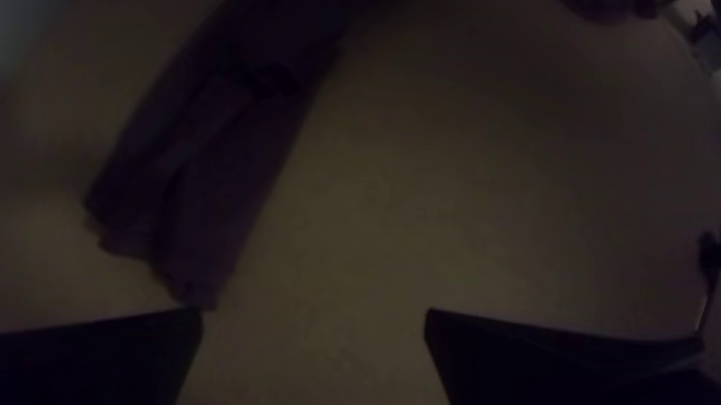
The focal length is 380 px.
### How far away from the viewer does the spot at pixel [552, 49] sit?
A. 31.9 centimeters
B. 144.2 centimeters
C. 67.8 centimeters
A

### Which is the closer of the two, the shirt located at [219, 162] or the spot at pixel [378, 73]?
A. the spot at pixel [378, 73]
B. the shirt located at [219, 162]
B

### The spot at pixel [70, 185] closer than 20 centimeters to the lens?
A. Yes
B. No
B

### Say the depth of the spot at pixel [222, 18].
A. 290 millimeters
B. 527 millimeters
A

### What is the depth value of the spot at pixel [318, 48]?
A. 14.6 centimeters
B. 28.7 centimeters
B

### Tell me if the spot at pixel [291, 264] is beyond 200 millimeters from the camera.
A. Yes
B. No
A

